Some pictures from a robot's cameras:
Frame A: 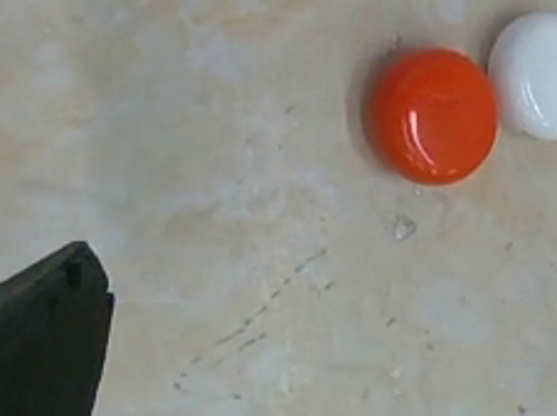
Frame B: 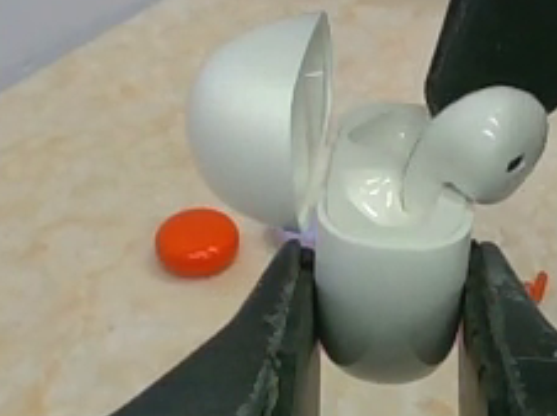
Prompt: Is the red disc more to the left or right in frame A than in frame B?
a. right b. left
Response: a

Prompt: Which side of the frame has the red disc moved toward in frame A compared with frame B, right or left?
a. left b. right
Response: b

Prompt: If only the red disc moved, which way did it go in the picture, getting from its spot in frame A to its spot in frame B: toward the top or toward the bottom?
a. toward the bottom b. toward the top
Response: a

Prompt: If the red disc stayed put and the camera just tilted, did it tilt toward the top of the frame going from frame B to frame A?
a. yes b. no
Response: b

